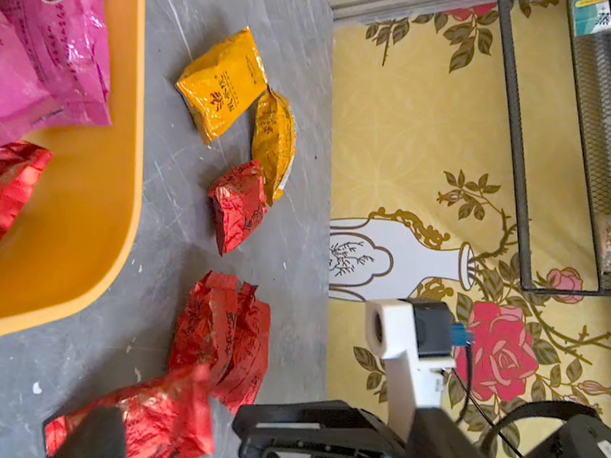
<question>Teleop here, how wide is the orange-yellow tea bag near (x=223, y=80) so I can set the jaws? (Unit: centimeters) A rough figure will do. Digits only.</question>
<answer>6</answer>
<question>From this vantage point, how far off is the orange-yellow tea bag near (x=223, y=80)? (Unit: centimeters) A rough figure will do. Digits only.</question>
<answer>41</answer>
<question>The shiny red foil tea bag near (x=238, y=192) is how far from the camera? (Unit: centimeters) A rough figure will do. Digits only.</question>
<answer>42</answer>
